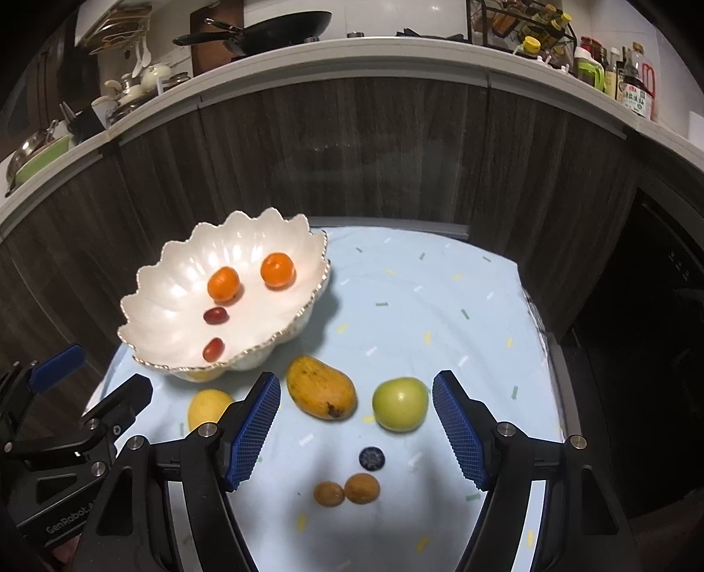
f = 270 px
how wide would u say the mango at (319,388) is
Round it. Around 5 cm
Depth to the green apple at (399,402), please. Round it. Around 20 cm
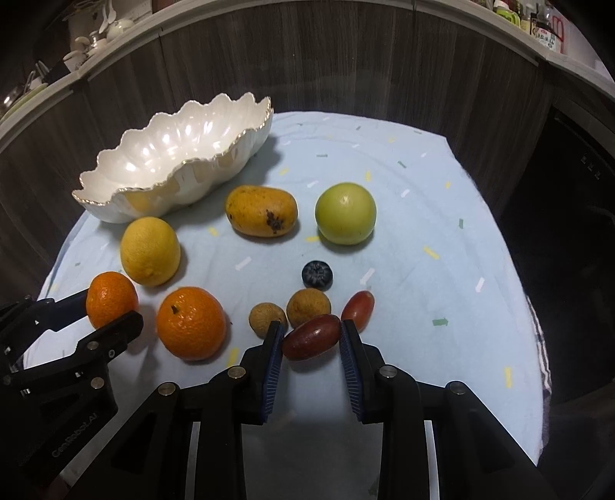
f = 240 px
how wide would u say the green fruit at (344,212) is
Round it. Around 5 cm
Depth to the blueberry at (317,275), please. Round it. Around 16 cm
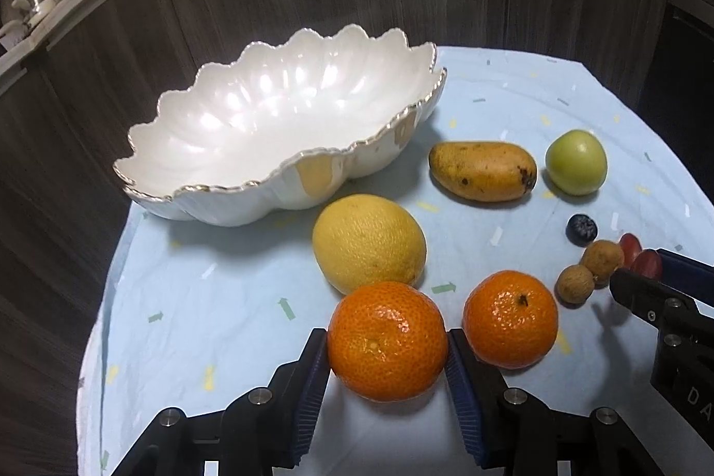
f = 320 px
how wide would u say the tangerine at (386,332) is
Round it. Around 4 cm
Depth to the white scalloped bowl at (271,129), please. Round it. Around 28 cm
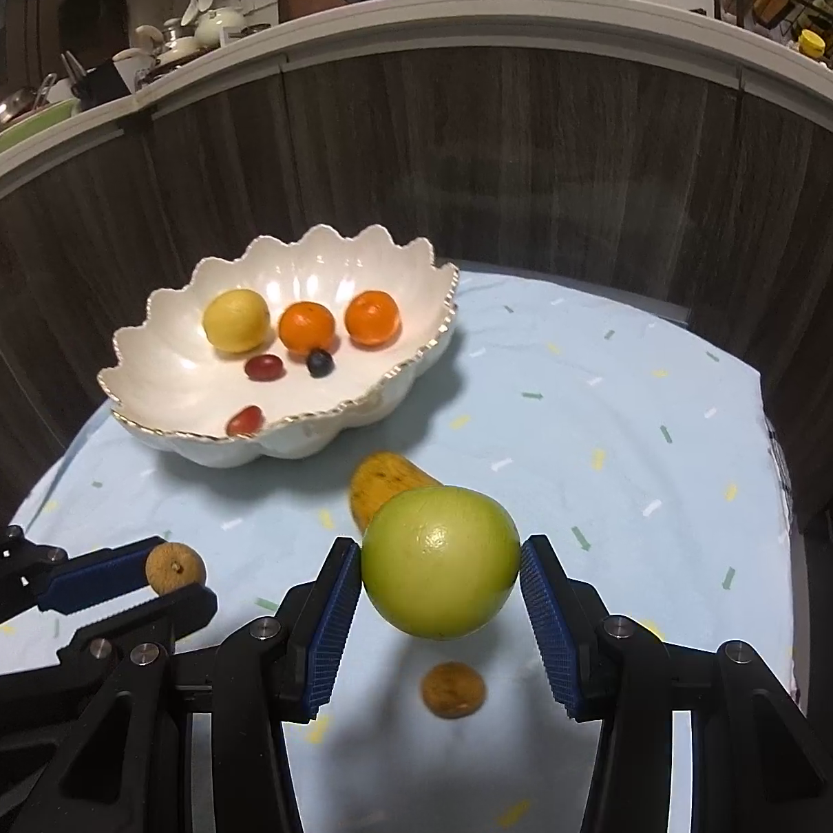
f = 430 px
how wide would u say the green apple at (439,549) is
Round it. Around 4 cm
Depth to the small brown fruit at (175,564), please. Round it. Around 12 cm
